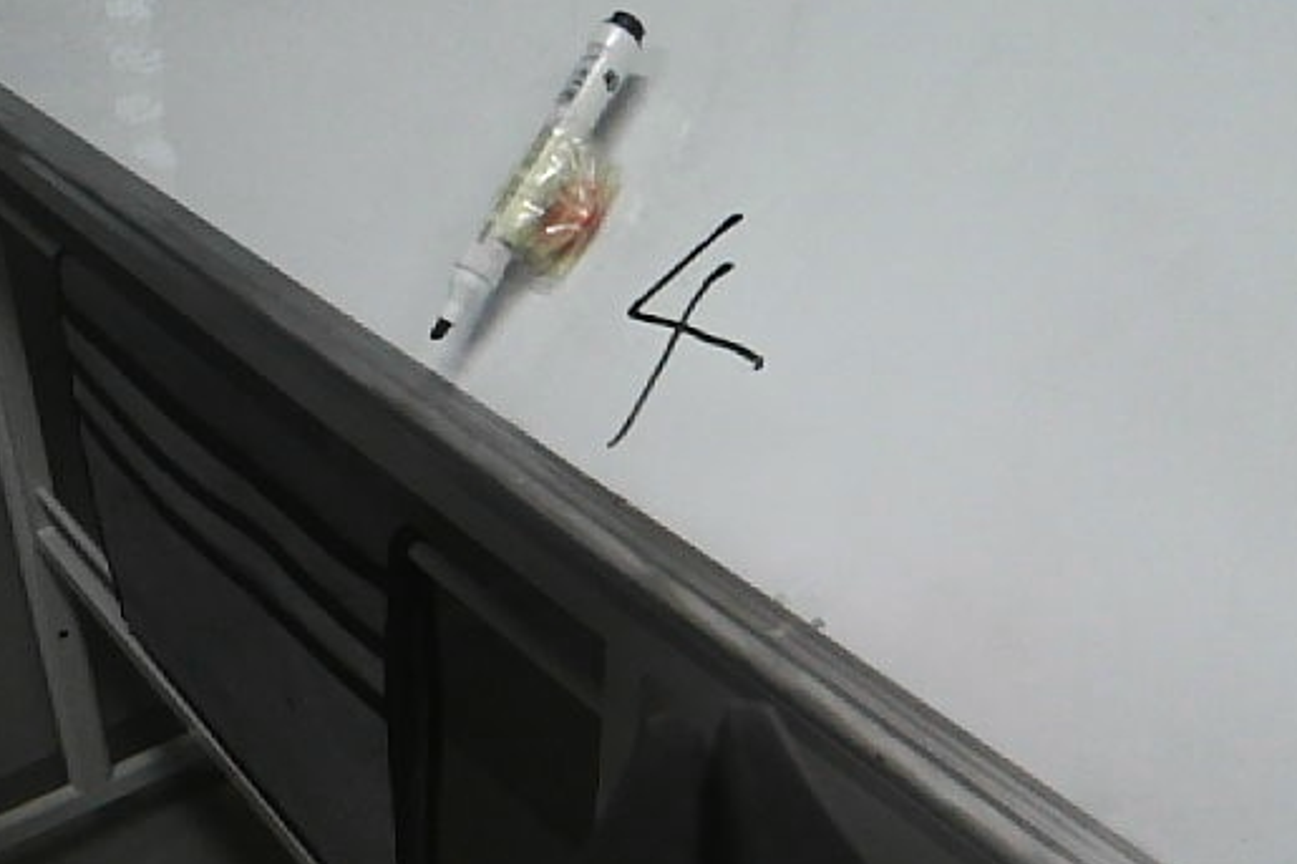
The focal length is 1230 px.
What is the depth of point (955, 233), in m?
0.358
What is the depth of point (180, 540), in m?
0.748
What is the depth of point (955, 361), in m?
0.340
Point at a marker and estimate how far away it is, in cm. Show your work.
Pixel: (600, 74)
Endpoints: (457, 318), (637, 18)
Span in pixels = √((637 - 457)² + (318 - 18)²) = 350 px
Physical span ≈ 12.3 cm
Depth = focal length · physical span / span in pixels = 1230 · 12.3 / 350 = 43.2 cm
